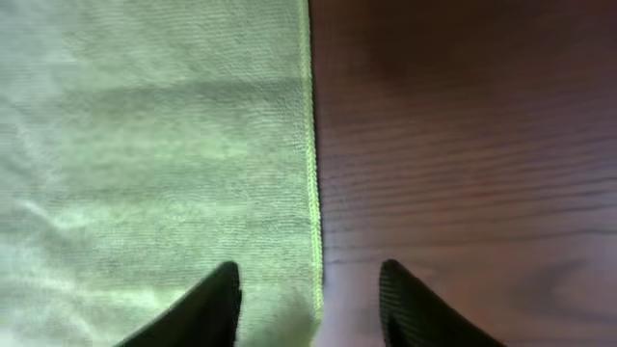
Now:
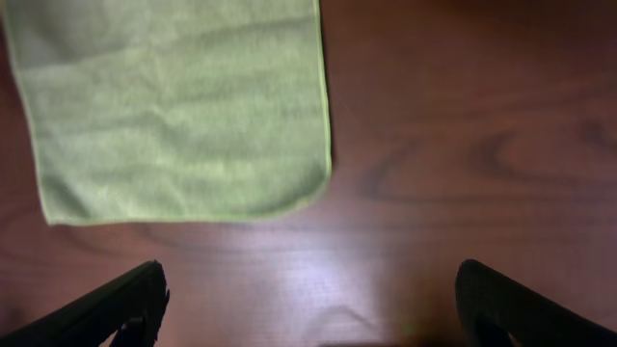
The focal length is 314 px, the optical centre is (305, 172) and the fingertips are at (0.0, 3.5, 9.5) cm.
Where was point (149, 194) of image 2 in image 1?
[36, 326]
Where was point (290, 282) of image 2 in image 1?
out of view
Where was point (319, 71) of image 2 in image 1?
[308, 170]
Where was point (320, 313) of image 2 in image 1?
out of view
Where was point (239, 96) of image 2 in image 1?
[175, 196]
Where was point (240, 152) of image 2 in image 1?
[180, 276]
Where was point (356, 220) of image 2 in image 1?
out of view
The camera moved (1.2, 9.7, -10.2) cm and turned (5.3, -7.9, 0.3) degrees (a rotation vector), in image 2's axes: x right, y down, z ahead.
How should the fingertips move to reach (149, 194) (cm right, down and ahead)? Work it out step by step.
Same point in image 1: (36, 326)
Lens distortion: small
Without the rotation = (36, 326) rotated by (-5.3, 7.9, -0.3) degrees = (94, 347)
Disparity in y = 347 − 194 = 153 px
Pixels from centre = 347 − 172 = 175 px
Depth = (focal length × move down − pixels from centre × move ahead) / disparity = (314 × 9.7 − 175 × (-10.2)) / 153 = (3045.8 − (-1785)) / 153 = 4830.8 / 153 = 31.6 cm
Right of the camera = (x − centre x) × depth / focal length = (149 − 305) × 31.6 / 314 = -15.7 cm
Down from the camera = (y − centre y) × depth / focal length = (194 − 172) × 31.6 / 314 = 2.2 cm
Offset = (right, down, depth) − fingertips = (-15.7, 2.2, 31.6) − (0.0, 3.5, 9.5) = (-15.7, -1.3, 22.1) cm
Would closing now pinch that exact spot? no
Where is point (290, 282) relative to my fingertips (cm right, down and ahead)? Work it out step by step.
Same point in image 1: out of view, so can't triangulate
Depth by eye ≈ 30.5 cm
Right of the camera = (x − centre x) × depth / focal length = (290 − 305) × 30.5 / 314 = -1.5 cm
Down from the camera = (y − centre y) × depth / focal length = (282 − 172) × 30.5 / 314 = 10.7 cm
Offset = (right, down, depth) − fingertips = (-1.5, 10.7, 30.5) − (0.0, 3.5, 9.5) = (-1.5, 7.2, 21.0) cm
Would closing now pinch that exact spot? no
